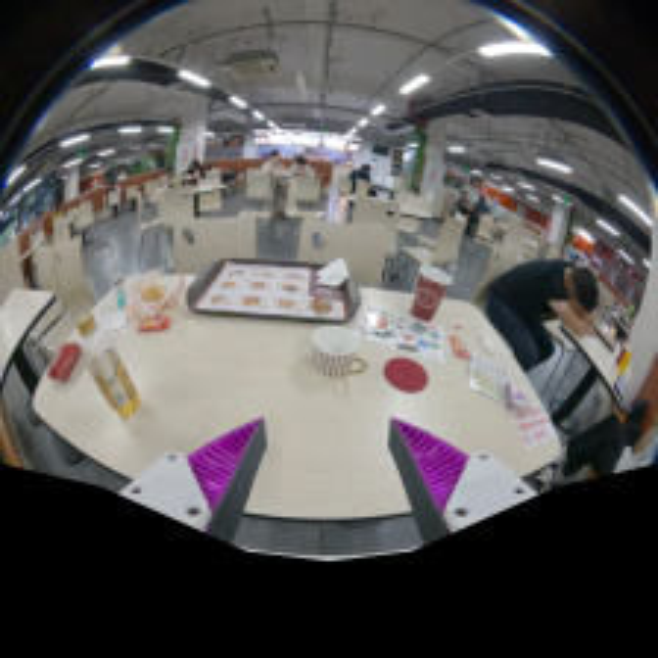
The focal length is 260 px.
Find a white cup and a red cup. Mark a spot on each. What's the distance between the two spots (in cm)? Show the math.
White cup: pixel (336, 342), depth ≈ 45.5 cm
Red cup: pixel (433, 283), depth ≈ 56.0 cm
Difference in the image plane ≈ 26.3 cm
Depth difference = 56.0 − 45.5 = 10.5 cm
Distance = √(difference in the image plane² + depth difference²) = √(26.3² + 10.5²) = 28.3 cm
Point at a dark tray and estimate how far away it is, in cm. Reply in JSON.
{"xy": [198, 289], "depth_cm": 60.2}
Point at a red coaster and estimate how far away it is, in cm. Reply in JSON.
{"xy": [406, 374], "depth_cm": 47.7}
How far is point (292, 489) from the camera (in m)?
0.278
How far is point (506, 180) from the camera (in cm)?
522.1
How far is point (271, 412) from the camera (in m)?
0.372
